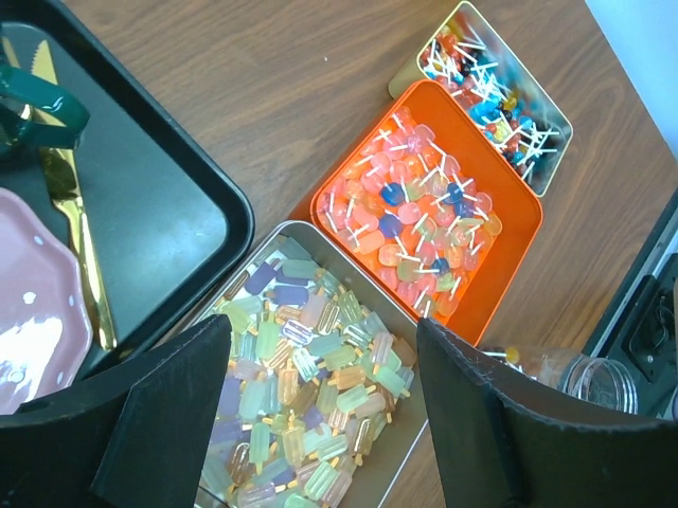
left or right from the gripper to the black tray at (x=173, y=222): left
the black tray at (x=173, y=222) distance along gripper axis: 15 cm
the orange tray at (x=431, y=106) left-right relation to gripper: right
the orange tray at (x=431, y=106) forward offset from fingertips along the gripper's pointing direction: 29 cm
